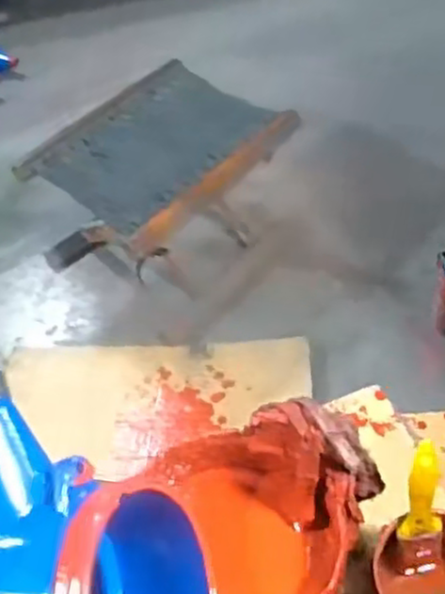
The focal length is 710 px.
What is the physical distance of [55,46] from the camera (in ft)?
5.47

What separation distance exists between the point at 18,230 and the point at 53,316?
194mm

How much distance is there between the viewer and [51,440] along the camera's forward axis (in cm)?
94.5

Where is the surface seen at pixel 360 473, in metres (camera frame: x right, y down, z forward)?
(0.106, 0.134, 0.539)

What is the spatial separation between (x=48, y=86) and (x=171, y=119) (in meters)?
0.61

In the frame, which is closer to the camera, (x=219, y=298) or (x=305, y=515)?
(x=305, y=515)

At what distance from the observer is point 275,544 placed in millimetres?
599

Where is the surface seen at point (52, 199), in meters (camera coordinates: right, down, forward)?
(-0.298, -0.172, 1.251)

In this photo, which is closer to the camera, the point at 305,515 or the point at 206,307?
the point at 305,515

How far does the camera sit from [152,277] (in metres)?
1.11

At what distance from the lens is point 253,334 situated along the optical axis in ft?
3.50

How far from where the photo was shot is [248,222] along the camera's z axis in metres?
1.18

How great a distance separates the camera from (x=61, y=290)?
3.769 ft

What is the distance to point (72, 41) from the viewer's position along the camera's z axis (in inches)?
66.33

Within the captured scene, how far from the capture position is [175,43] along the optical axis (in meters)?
1.69

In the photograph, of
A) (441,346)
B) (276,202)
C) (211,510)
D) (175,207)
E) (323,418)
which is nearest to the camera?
(323,418)

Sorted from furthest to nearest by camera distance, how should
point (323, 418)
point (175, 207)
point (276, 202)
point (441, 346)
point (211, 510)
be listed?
point (276, 202)
point (441, 346)
point (175, 207)
point (211, 510)
point (323, 418)

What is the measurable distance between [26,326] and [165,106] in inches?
15.75

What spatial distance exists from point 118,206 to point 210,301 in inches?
8.99

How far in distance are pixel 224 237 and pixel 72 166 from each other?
28.1 cm

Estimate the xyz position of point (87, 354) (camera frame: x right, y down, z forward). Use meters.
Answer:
(-0.196, 0.084, 1.045)

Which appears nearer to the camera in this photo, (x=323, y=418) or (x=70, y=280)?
(x=323, y=418)

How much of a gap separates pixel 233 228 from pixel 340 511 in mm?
656
